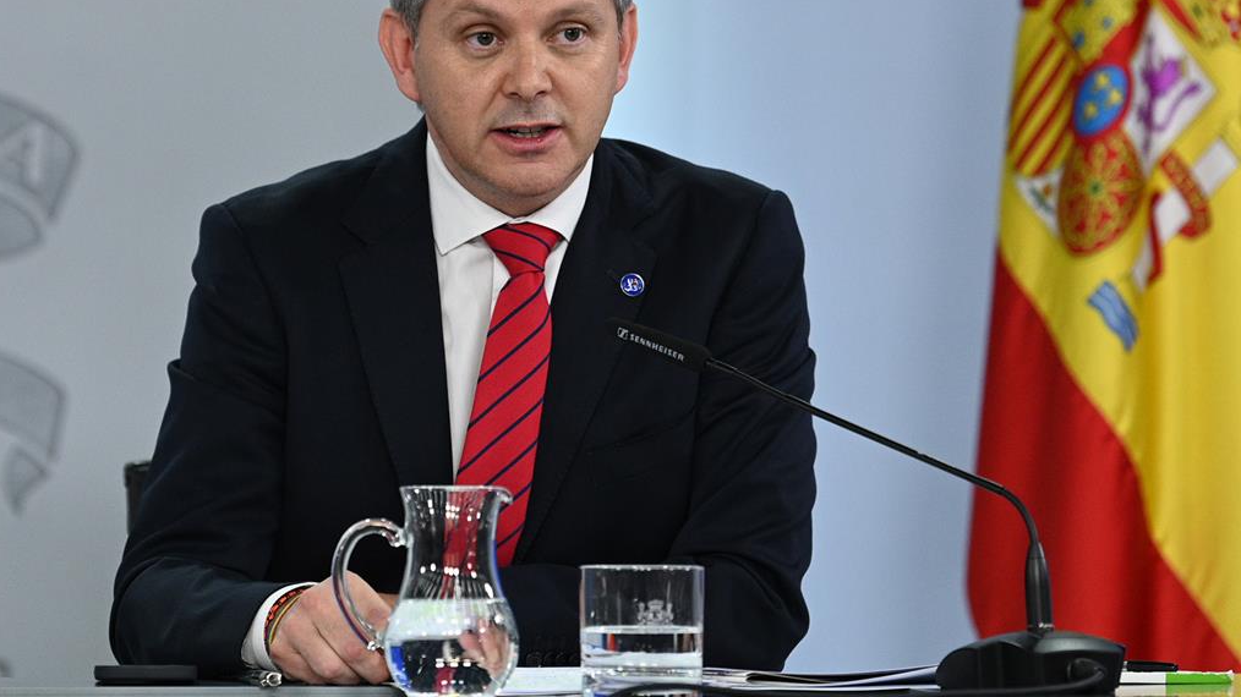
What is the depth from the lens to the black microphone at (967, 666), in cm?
572.1
